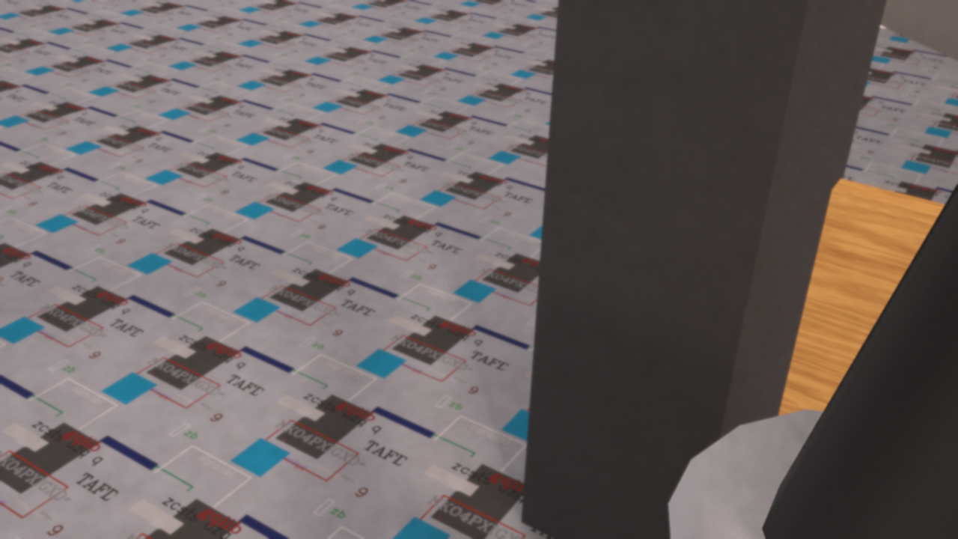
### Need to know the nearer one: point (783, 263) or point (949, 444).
Point (949, 444) is the nearer one.

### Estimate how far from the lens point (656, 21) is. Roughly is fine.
I'd say 110 centimetres.

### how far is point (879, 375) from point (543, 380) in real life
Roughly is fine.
Estimated: 120 centimetres.

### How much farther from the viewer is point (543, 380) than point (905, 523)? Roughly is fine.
I'd say 120 centimetres.

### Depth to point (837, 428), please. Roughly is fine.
Roughly 25 centimetres from the viewpoint.

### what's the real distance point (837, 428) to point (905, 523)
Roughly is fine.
It comes to 3 centimetres.

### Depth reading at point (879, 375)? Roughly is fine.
It's roughly 24 centimetres from the lens.

